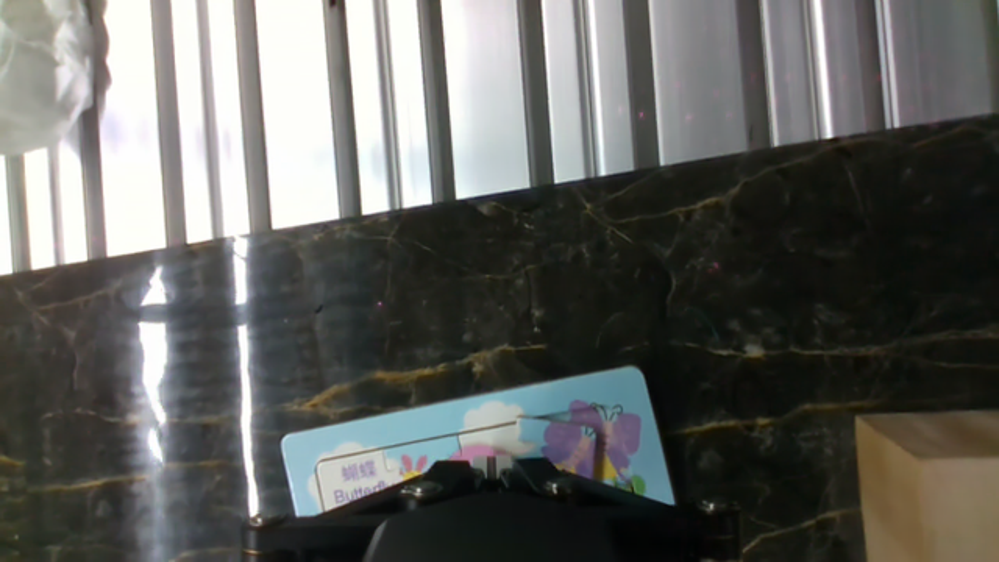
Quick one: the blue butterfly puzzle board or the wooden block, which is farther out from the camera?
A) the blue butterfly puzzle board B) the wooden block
A) the blue butterfly puzzle board
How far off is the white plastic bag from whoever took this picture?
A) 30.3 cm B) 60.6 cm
A) 30.3 cm
